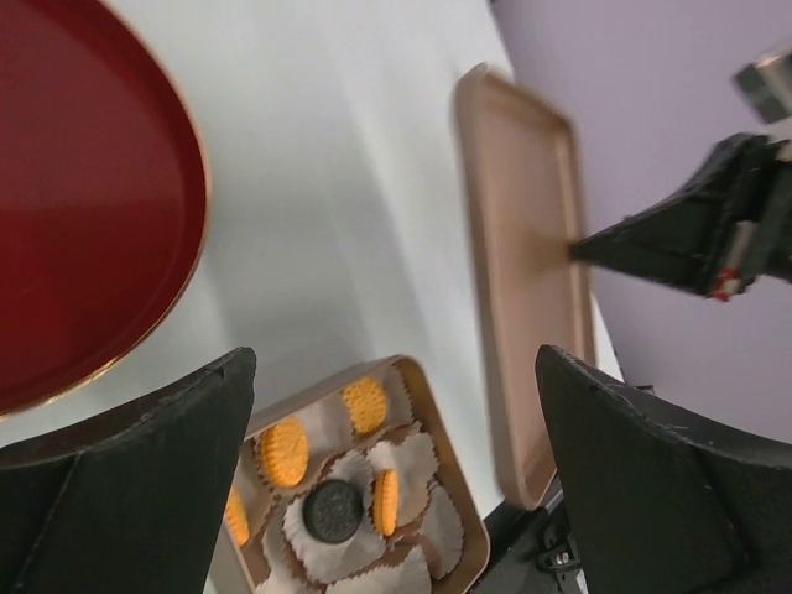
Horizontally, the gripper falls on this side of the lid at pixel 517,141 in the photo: left
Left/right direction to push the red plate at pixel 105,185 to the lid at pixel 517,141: right.
